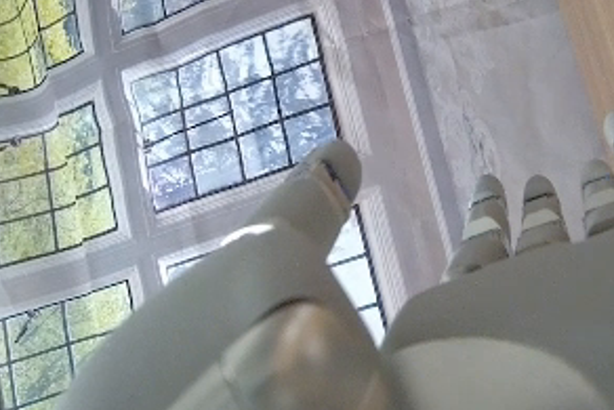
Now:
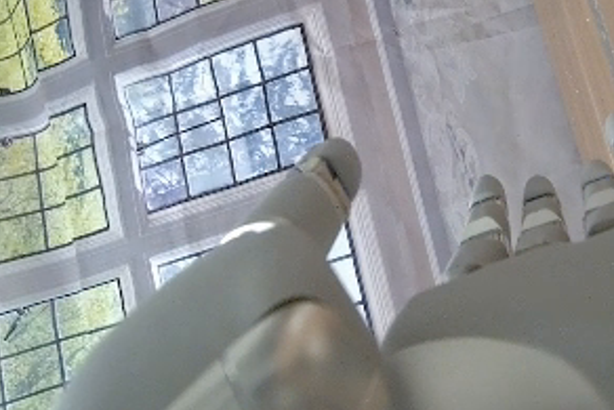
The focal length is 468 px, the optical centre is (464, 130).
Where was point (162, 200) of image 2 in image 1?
[170, 199]
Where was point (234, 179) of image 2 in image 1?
[243, 177]
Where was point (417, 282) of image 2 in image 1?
[431, 281]
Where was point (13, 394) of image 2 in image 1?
[24, 398]
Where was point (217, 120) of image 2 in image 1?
[225, 116]
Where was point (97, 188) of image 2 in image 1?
[105, 187]
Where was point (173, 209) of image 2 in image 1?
[180, 208]
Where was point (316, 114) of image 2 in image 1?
[328, 108]
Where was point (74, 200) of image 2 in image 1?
[83, 200]
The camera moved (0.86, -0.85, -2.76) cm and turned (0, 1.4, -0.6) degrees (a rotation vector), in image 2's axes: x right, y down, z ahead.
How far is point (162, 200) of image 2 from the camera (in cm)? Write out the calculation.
Match in image 1: (170, 199)
Lens distortion: small
With the camera's turn undone = (170, 199) rotated by (0, -1.4, 0.6) degrees = (153, 197)
Parallax in x = 153 - 162 = -9 px, too small to triangulate
Estimated depth ≈ 62.1 cm
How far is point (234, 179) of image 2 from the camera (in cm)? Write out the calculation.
Match in image 1: (243, 177)
Lens distortion: small
With the camera's turn undone = (243, 177) rotated by (0, -1.4, 0.6) degrees = (228, 175)
Parallax in x = 228 - 234 = -6 px, too small to triangulate
Estimated depth ≈ 60.7 cm
